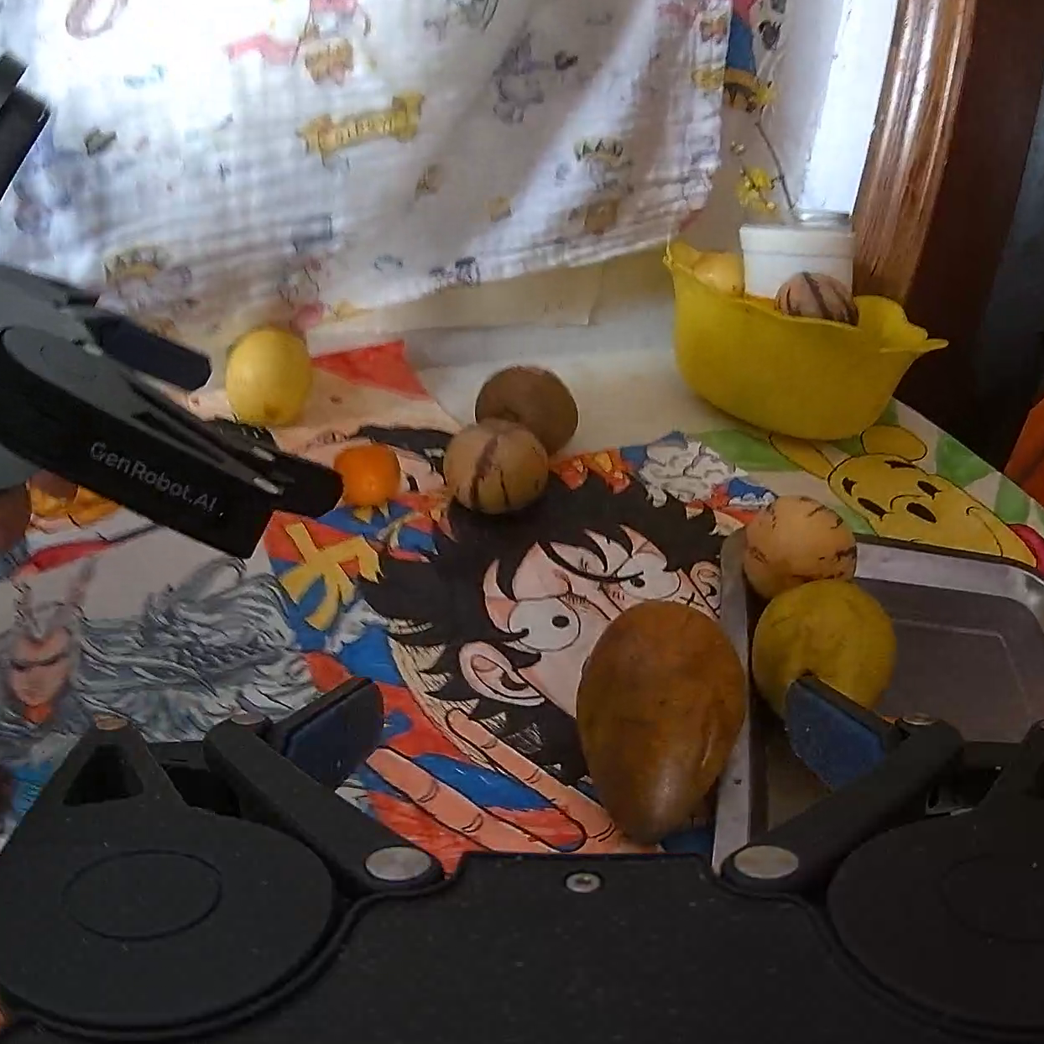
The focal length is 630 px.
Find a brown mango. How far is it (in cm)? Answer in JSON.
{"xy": [661, 717], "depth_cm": 17.0}
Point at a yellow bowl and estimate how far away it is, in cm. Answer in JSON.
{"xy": [787, 372], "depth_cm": 37.7}
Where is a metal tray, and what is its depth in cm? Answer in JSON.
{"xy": [989, 625], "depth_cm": 27.1}
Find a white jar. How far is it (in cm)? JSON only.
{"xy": [797, 257], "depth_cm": 36.8}
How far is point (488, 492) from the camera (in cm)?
28.6
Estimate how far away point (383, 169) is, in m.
0.296
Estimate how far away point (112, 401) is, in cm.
11.3
